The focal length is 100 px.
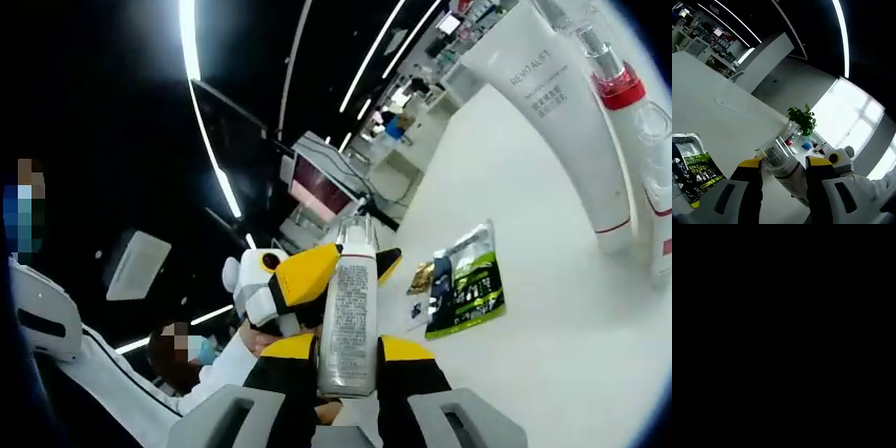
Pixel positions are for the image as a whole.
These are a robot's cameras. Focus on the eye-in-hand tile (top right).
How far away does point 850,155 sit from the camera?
0.619ft

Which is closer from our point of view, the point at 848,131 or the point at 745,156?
the point at 745,156

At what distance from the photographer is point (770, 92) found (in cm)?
350.3

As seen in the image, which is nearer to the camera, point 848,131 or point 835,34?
point 835,34

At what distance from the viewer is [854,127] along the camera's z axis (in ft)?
6.658

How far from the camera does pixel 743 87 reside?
9.234 ft

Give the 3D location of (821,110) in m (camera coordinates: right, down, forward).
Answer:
(1.030, -0.033, 2.586)

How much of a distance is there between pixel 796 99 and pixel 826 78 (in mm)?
1185

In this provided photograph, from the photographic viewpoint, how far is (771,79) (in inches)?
145.92

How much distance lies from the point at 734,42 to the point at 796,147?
20.391 ft

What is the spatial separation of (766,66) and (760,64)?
0.703 feet

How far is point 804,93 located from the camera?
2.929 metres

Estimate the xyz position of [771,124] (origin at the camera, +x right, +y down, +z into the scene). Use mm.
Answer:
(-100, 100, 827)

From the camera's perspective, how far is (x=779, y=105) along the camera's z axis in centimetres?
315.2

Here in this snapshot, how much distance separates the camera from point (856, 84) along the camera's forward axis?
2282mm

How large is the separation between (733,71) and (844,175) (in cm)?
262.6

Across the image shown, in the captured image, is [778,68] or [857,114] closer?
[857,114]
